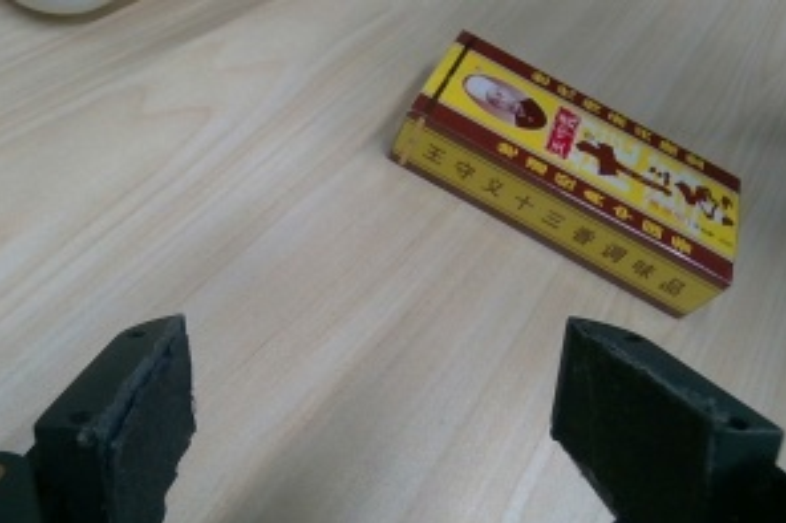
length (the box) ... 11.6 centimeters.
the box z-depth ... 19.3 centimeters.
